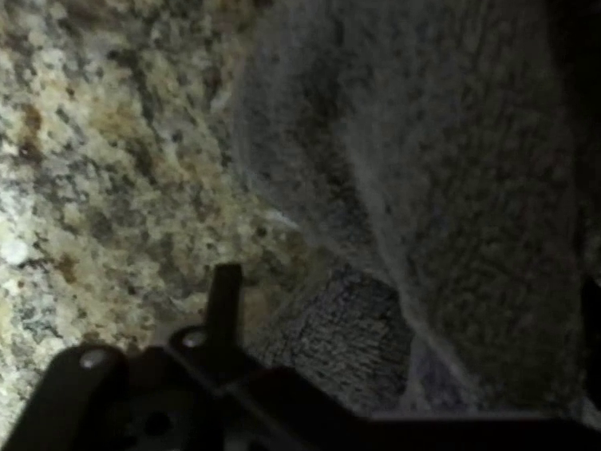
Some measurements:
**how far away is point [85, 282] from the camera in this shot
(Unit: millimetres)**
About 199 millimetres from the camera.

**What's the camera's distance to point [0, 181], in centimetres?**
The camera is 18.6 centimetres from point [0, 181].

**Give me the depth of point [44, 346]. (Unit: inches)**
About 8.2 inches from the camera.

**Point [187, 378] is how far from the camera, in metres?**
About 0.109 metres from the camera.

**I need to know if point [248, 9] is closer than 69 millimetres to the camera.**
No

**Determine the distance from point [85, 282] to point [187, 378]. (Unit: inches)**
Best guess: 4.1 inches.

